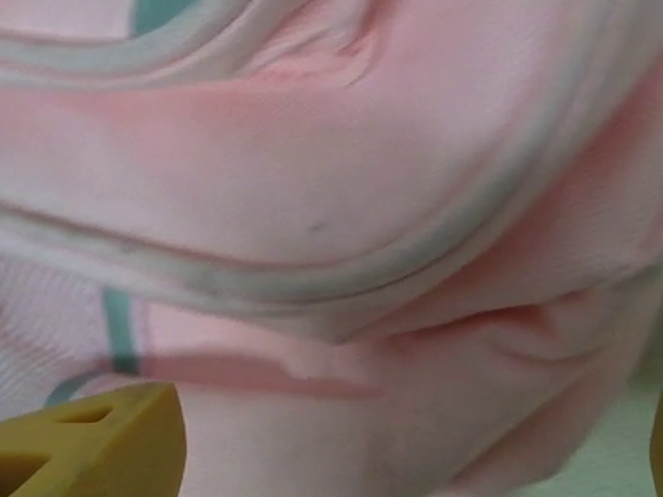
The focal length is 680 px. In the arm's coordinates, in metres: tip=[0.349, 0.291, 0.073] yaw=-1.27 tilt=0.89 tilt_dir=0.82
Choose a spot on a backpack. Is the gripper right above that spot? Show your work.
Backpack: at (304, 88)
Going straight down, the gripper lands at: (482, 421)
Gap right in the picture ≈ -0.015 m
Gap up in the picture ≈ 0.051 m
Picture right, in the arm's axes = (cos(yaw), sin(yaw)) = (cos(-1.27), sin(-1.27)) = (0.296, -0.955)
Picture up, in the arm's axes = (-sin(yaw), cos(yaw)) = (0.955, 0.296)
Move = gap right · picture right + gap up · picture up = -0.015 · (0.296, -0.955) + 0.051 · (0.955, 0.296) = (0.044, 0.029) m
New position = tip + move = (0.349, 0.291) + (0.044, 0.029) = (0.393, 0.320) m
Length of the move = √(0.044² + 0.029²) = 0.053 m
Lined up (within 0.02 m)? 0.053 ≥ 0.02, so no
